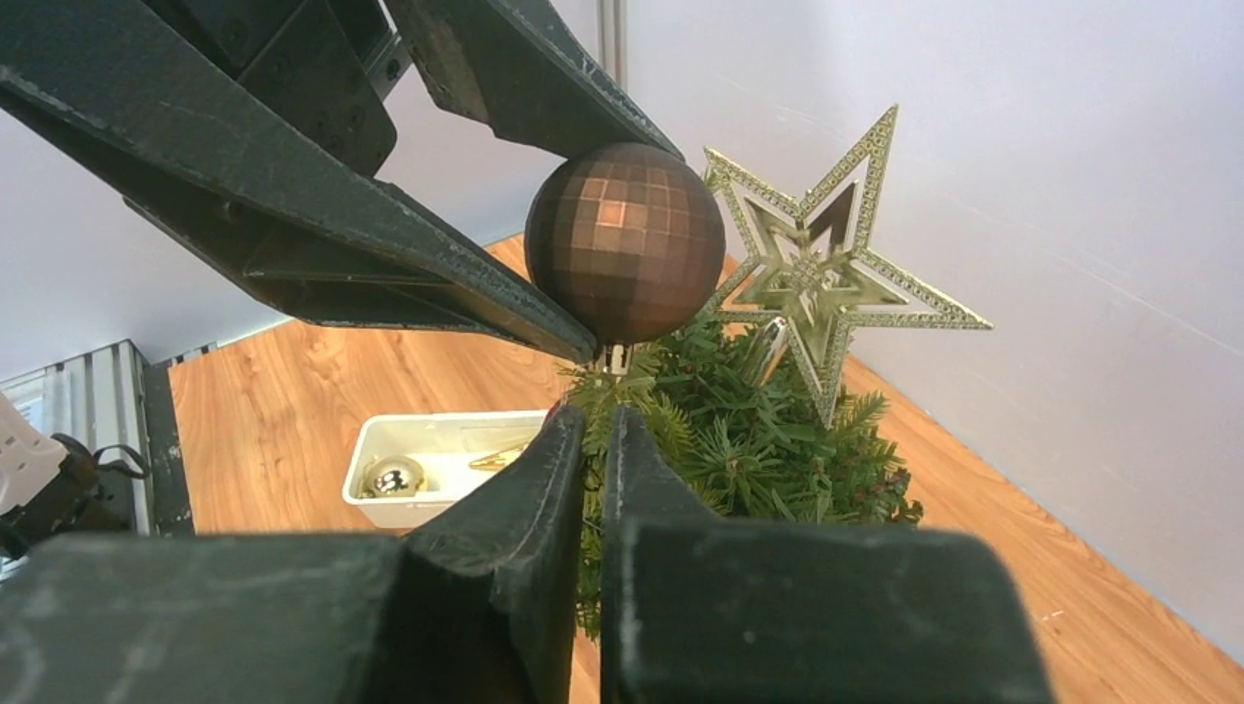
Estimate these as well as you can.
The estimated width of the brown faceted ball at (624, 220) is 45 mm.
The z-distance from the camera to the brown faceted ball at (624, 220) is 133 mm.
